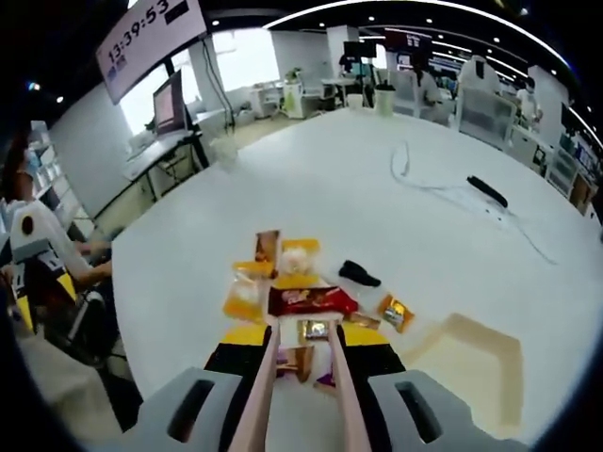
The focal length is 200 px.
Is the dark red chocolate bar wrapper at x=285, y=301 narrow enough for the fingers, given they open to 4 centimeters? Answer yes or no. Yes
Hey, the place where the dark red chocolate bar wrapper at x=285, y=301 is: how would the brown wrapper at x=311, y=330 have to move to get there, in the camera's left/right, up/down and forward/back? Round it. Left by 3 centimeters, up by 3 centimeters, forward by 2 centimeters
